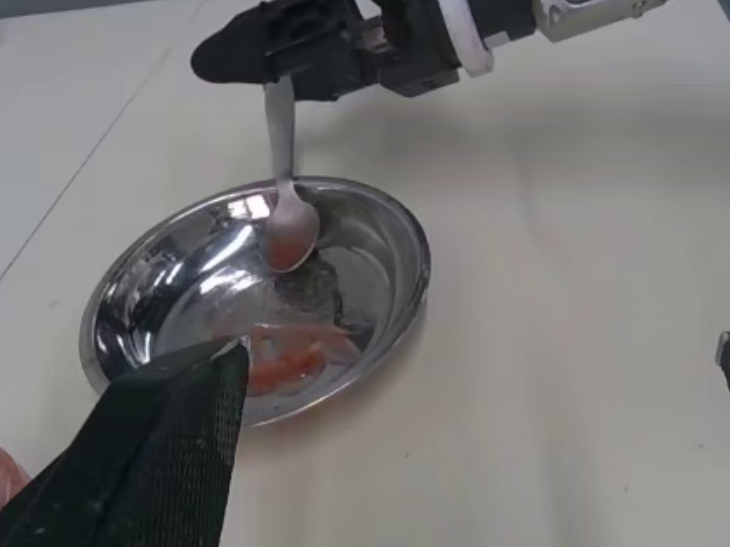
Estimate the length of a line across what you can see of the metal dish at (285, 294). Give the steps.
Real size ≈ 14.1 cm
Opposite edges: (82, 359), (428, 249)
Apparent size = √((428 − 82)² + (359 − 249)²) = 363 px
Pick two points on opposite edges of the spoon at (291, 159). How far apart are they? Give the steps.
Real size ≈ 8.3 cm
Opposite edges: (290, 270), (292, 86)
Apparent size = √((292 − 290)² + (270 − 86)²) = 184 px
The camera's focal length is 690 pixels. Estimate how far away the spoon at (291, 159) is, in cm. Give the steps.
Depth = focal length × real size / apparent size = 690 × 8.3 / 184 = 31.1 cm
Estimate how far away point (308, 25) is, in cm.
27.5
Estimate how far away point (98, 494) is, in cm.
6.1
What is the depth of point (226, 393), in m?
0.10
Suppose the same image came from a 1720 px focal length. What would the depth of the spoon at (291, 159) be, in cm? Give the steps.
Depth = focal length × real size / apparent size = 1720 × 8.3 / 184 = 77.6 cm
